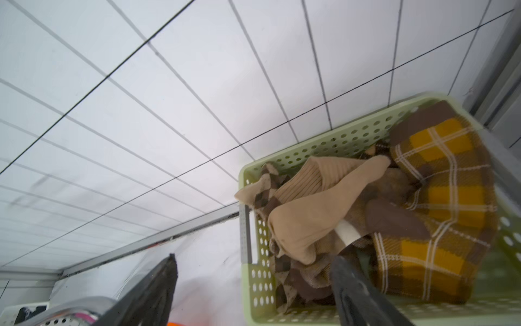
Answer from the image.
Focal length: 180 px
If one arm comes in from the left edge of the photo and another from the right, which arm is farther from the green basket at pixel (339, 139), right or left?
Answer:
left
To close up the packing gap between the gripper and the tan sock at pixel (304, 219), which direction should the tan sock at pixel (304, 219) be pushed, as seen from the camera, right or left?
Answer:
left
